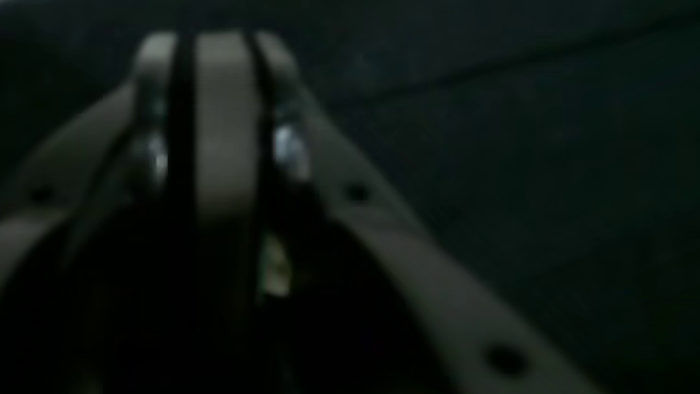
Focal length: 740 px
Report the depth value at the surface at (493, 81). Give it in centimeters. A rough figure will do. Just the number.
18
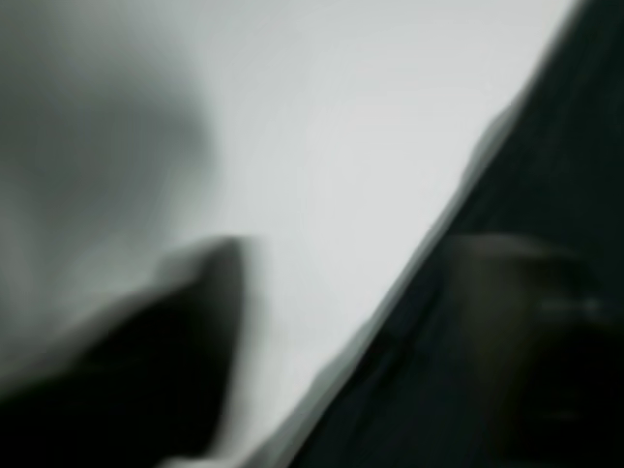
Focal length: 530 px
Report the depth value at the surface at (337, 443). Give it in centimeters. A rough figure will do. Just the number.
20
